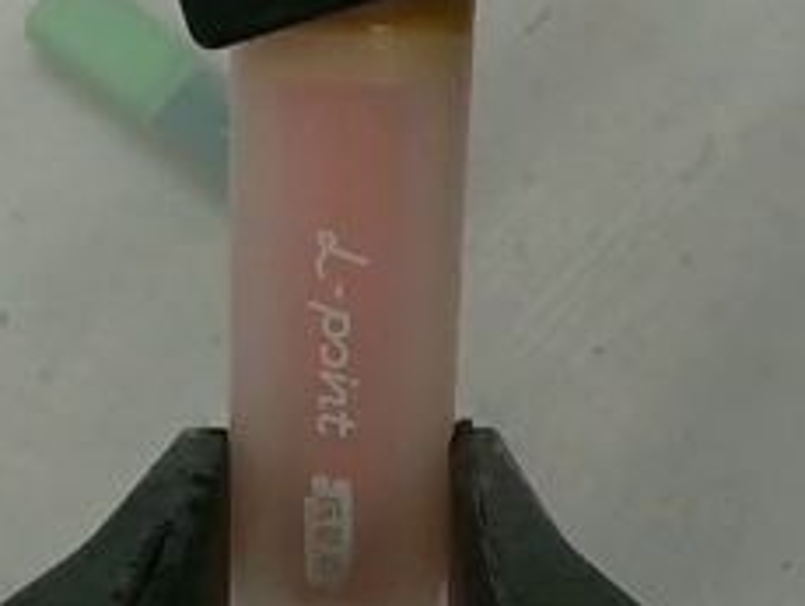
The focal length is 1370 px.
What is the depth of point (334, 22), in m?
0.129
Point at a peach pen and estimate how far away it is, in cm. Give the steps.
Pixel: (351, 103)
Edges: (231, 357), (452, 368)
Size in pixels = √((452 - 231)² + (368 - 357)²) = 221 px
True size ≈ 2.2 cm
Distance = focal length × true size / size in pixels = 1370 × 2.2 / 221 = 13.6 cm
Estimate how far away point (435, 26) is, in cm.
13.1
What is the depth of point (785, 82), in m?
0.368
